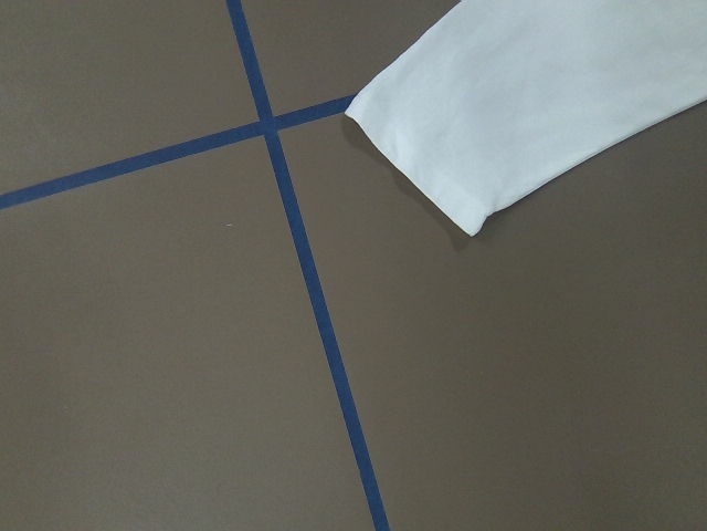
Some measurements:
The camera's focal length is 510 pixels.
Question: I want to know how far the spot at (223, 295) is from the camera. No need to be exact.
Answer: Approximately 37cm.

Question: Range to the spot at (233, 219)? No need to be exact.
Answer: Its depth is about 36cm.

Question: the depth at the spot at (291, 289)? No need to be exact.
Answer: Estimated at 37cm.

Question: Say whether the spot at (147, 228) is located less than 20cm from the camera that shot this.
Answer: No

